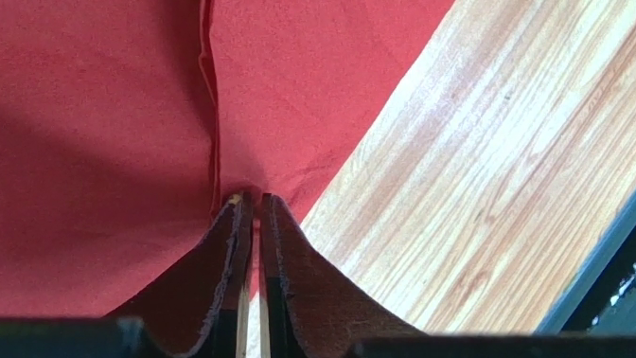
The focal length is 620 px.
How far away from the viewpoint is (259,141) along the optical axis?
0.142 m

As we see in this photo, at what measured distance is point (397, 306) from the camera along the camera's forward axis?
20.9 cm

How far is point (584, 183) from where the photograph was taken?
0.785 feet

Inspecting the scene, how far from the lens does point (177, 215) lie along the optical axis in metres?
0.140

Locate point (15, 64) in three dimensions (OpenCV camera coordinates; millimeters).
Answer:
(-56, -21, 107)

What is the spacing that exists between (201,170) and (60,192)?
0.103 feet

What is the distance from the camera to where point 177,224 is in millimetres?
141

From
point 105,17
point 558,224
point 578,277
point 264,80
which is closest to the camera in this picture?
point 105,17

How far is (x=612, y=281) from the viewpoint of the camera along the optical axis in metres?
0.290

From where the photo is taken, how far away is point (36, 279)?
0.425 ft

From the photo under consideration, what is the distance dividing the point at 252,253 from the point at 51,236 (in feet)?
0.149

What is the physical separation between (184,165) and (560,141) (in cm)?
14.0

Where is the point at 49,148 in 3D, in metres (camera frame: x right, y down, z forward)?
(-0.054, -0.006, 0.118)

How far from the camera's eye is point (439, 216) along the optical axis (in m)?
0.200

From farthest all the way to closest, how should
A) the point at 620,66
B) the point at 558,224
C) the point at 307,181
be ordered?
the point at 558,224, the point at 620,66, the point at 307,181

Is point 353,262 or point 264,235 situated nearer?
point 264,235

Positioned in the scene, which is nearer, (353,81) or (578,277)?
(353,81)

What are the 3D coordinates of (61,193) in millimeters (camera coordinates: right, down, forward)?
(-53, 3, 123)

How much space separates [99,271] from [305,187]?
0.054 metres

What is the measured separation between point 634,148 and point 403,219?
0.375ft

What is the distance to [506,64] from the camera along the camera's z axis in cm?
18.6

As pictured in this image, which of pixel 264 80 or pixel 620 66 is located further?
pixel 620 66

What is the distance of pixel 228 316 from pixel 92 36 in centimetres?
6.4
